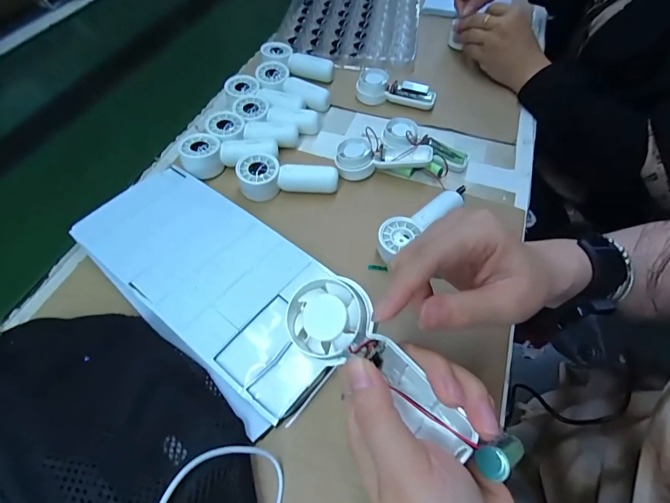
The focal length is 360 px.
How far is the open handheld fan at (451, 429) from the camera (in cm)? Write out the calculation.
Opposite edges: (299, 288), (503, 482)
Physical size ≈ 14.2 cm
Size in pixels = √((503 − 299)² + (482 − 288)²) = 282 px
Distance = focal length × physical size ÷ size in pixels = 360 × 14.2 ÷ 282 = 18.1 cm
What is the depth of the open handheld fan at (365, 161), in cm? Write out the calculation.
Opposite edges: (334, 159), (432, 159)
Physical size ≈ 11.7 cm
Size in pixels = 432 − 334 = 98 px
Distance = focal length × physical size ÷ size in pixels = 360 × 11.7 ÷ 98 = 43.0 cm
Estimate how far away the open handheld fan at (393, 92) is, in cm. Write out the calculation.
Opposite edges: (356, 85), (435, 93)
Physical size ≈ 11.2 cm
Size in pixels = √((435 − 356)² + (93 − 85)²) = 79 px
Distance = focal length × physical size ÷ size in pixels = 360 × 11.2 ÷ 79 = 51.0 cm
